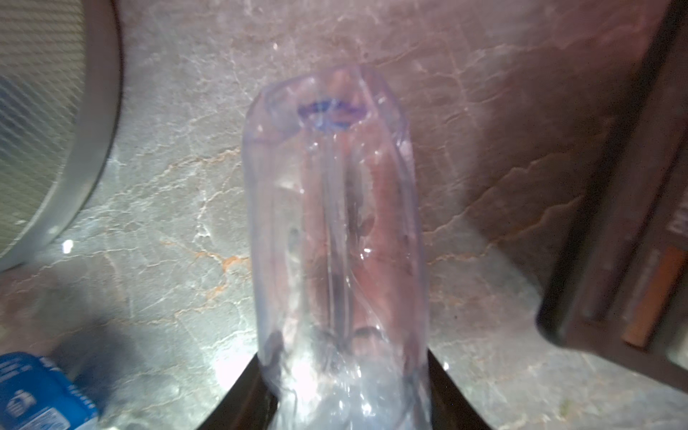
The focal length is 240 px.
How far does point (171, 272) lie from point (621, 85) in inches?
8.68

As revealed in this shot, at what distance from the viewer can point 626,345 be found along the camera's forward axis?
0.265 ft

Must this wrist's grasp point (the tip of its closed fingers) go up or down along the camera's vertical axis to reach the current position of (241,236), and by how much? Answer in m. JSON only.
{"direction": "up", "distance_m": 0.038}

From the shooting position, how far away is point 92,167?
0.408 ft

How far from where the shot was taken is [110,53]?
11.8 centimetres

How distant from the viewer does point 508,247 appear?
0.352ft

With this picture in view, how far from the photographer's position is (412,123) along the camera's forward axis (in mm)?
110

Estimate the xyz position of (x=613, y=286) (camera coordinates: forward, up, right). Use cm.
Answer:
(7.6, -2.3, 8.7)

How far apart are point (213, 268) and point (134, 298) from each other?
0.047 m

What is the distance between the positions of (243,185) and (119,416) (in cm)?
13.7

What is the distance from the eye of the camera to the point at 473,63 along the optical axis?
0.107 m

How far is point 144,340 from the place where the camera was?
0.419ft

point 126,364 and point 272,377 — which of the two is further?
point 126,364

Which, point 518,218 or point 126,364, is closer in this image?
point 518,218

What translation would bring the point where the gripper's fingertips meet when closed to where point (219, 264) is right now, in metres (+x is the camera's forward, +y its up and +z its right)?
(0.028, 0.024, -0.060)

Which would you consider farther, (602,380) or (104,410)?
(104,410)

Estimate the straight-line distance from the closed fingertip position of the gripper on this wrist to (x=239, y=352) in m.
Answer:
0.060

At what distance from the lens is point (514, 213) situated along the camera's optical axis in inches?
4.20

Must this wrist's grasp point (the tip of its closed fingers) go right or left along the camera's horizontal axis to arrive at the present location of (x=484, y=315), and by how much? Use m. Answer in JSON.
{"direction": "right", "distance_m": 0.067}

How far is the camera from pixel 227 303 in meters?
0.122

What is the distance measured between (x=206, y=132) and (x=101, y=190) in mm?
66

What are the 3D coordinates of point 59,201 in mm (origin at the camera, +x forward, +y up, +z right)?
(122, 3, -142)

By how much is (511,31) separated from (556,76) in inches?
1.04

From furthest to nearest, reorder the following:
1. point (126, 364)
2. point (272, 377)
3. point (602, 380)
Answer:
point (126, 364) > point (602, 380) > point (272, 377)

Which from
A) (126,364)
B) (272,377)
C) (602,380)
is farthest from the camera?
(126,364)

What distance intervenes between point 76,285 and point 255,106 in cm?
13.4

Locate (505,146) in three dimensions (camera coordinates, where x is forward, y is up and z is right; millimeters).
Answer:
(106, 26, 73)
